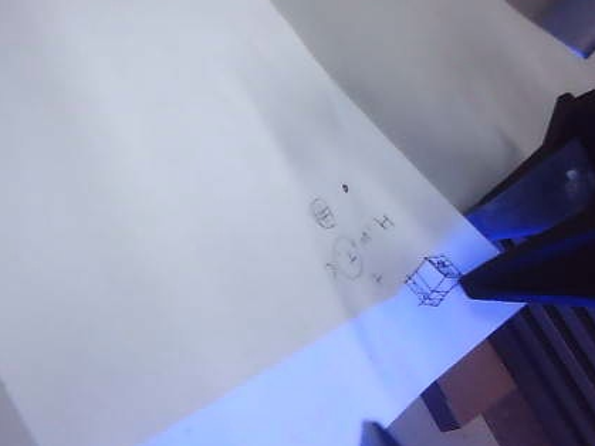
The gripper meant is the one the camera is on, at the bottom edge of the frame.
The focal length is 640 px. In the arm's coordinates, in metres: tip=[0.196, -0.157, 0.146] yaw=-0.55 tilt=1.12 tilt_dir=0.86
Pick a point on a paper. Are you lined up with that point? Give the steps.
Paper: at (149, 202)
Spot straight below the gripper: below the picture
Gap right in the picture: about 0.022 m
Gap up in the picture: about 0.110 m
Picture right, in the arm's axes = (cos(yaw), sin(yaw)) = (cos(-0.55), sin(-0.55)) = (0.853, -0.523)
Picture up, in the arm's axes = (-sin(yaw), cos(yaw)) = (0.523, 0.853)
Move = gap right * picture right + gap up * picture up = 0.022 * (0.853, -0.523) + 0.110 * (0.523, 0.853) = (0.076, 0.082) m
Goal = tip + move = (0.196, -0.157) + (0.076, 0.082) = (0.272, -0.075) m
Distance to move = sqrt(0.076^2 + 0.082^2) = 0.112 m
Lined up (within 0.02 m)? 0.112 >= 0.02, so no
